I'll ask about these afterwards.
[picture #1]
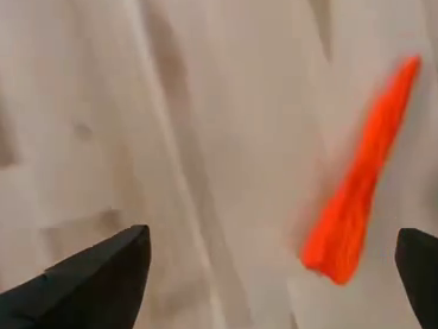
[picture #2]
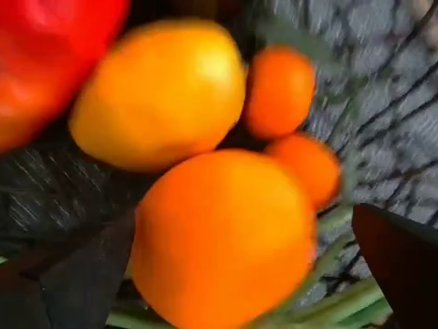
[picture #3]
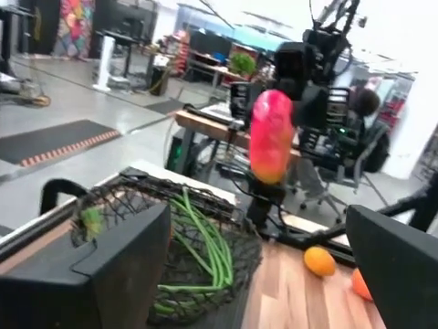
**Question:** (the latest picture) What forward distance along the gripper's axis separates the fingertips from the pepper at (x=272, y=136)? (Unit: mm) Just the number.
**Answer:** 256

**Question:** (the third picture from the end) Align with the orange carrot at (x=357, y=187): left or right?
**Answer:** right

